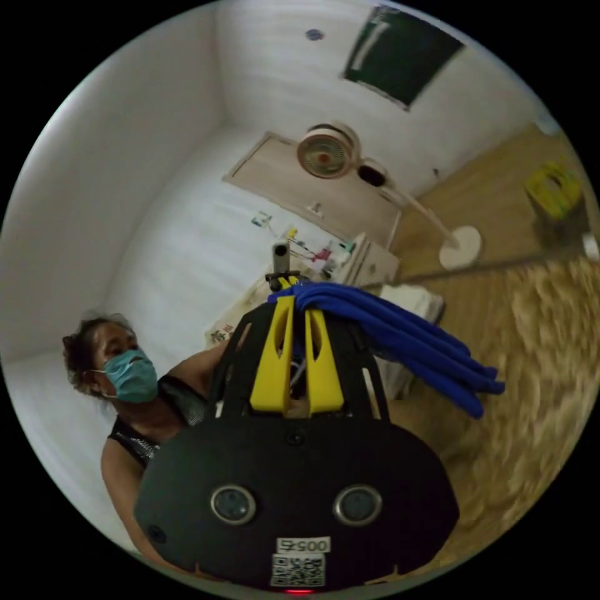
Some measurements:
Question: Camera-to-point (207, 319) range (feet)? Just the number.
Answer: 6.3

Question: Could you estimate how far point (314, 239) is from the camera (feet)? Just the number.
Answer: 6.8

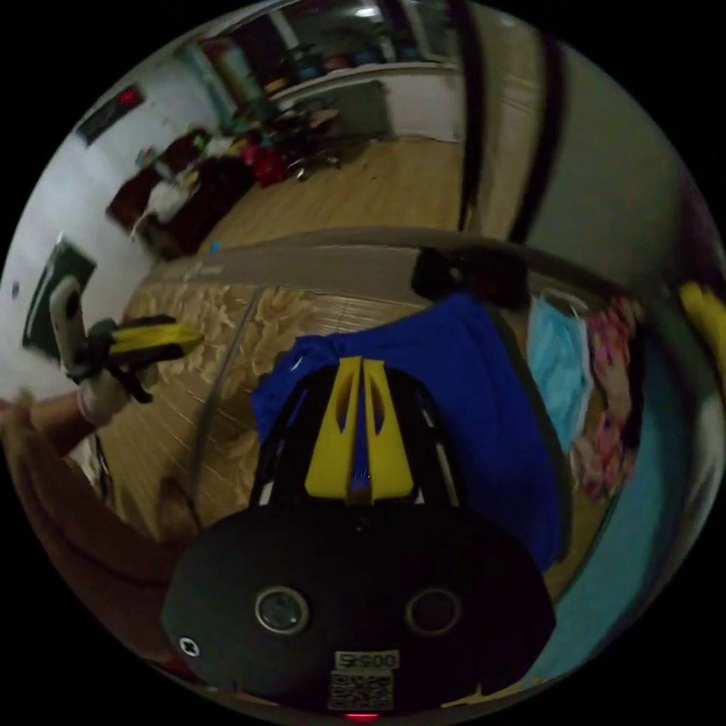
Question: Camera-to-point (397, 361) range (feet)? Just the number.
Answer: 0.8

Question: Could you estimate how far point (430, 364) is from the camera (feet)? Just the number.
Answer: 0.8

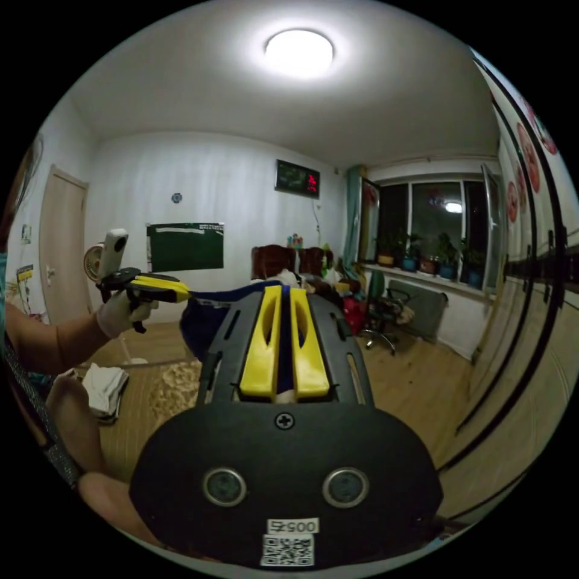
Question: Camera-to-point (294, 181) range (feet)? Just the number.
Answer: 9.0

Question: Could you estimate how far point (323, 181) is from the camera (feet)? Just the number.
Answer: 9.9

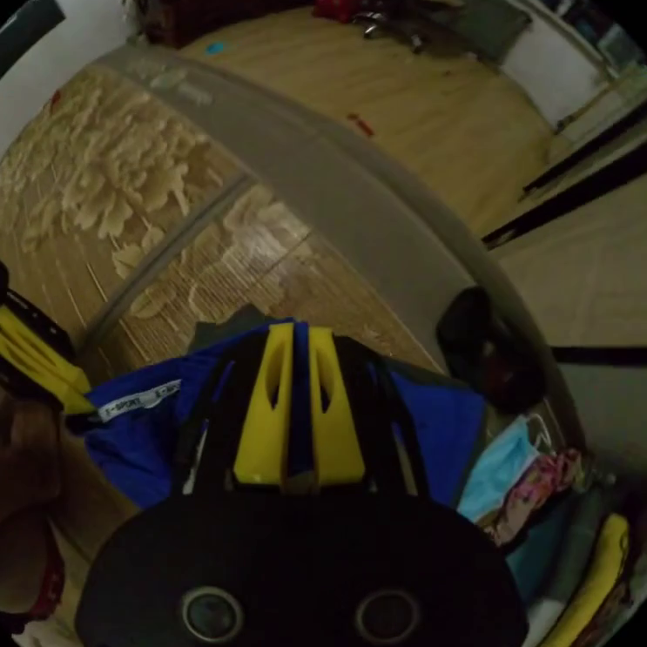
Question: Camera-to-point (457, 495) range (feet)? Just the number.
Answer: 0.8

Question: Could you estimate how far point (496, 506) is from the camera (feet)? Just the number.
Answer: 0.9

